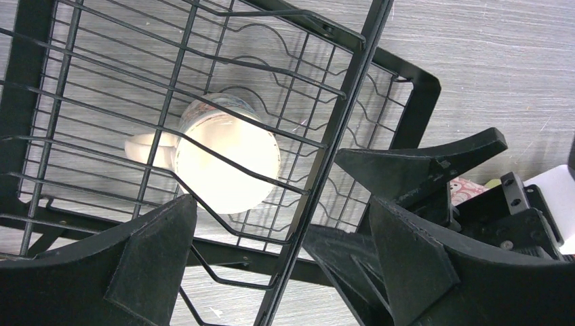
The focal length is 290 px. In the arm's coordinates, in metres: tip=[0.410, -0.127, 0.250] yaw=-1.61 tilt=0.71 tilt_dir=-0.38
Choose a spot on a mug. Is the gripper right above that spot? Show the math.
Mug: pixel (232, 191)
Where the gripper would land: (265, 178)
Offset right in the image ~ -0.020 m
Offset up in the image ~ -0.011 m
Image right, in the arm's axes = (cos(yaw), sin(yaw)) = (cos(-1.61), sin(-1.61)) = (-0.039, -0.999)
Image up, in the arm's axes = (-sin(yaw), cos(yaw)) = (0.999, -0.039)
Move = offset right * image right + offset up * image up = -0.020 * (-0.039, -0.999) + (-0.011) * (0.999, -0.039) = (-0.010, 0.020) m
Goal = tip + move = (0.410, -0.127) + (-0.010, 0.020) = (0.400, -0.107) m
Distance to move = sqrt((-0.010)**2 + 0.020**2) = 0.022 m
Lined up (within 0.02 m)? 0.022 >= 0.02, so no
